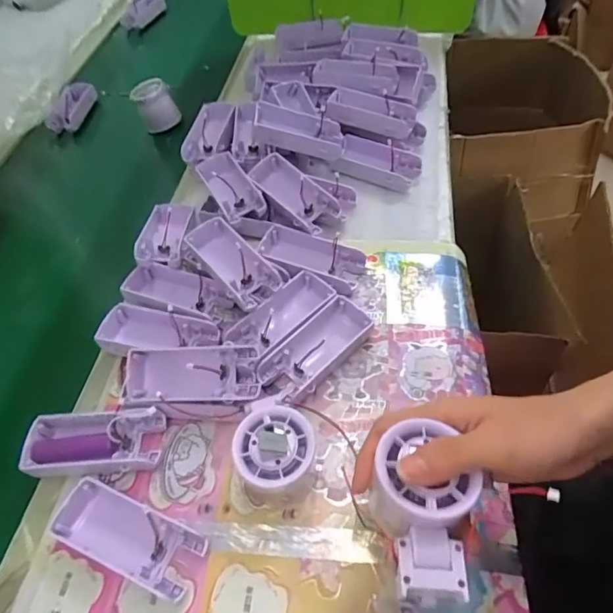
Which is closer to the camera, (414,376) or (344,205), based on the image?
(414,376)

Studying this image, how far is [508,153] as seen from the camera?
83.8 cm

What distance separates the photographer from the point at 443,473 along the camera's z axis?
0.820ft

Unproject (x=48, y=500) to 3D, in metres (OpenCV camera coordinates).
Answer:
(-0.207, 0.156, 0.374)

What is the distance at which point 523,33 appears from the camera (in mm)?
1079

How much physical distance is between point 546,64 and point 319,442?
3.227 ft

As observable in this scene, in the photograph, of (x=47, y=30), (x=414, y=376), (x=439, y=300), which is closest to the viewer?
(x=414, y=376)

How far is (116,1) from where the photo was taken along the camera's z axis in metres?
1.037

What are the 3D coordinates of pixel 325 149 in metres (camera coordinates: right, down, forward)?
(0.022, -0.182, 0.540)

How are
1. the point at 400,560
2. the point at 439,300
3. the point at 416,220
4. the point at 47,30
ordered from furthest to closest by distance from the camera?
the point at 47,30, the point at 416,220, the point at 439,300, the point at 400,560

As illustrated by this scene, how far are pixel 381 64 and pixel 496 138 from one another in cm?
31.0

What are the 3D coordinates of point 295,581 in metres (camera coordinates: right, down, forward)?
(-0.008, 0.191, 0.323)

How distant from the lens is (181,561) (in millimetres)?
337

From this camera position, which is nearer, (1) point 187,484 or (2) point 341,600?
(2) point 341,600

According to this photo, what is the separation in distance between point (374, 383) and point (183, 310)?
188 mm

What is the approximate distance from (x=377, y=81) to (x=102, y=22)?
76.0cm

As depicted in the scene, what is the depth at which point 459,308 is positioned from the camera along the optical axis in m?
0.453

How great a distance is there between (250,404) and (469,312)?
0.234m

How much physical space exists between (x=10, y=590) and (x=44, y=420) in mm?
124

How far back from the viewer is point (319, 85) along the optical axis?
603 mm

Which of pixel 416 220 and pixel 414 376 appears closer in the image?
pixel 414 376

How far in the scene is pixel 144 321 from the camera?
1.520ft

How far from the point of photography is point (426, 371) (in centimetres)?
41.1
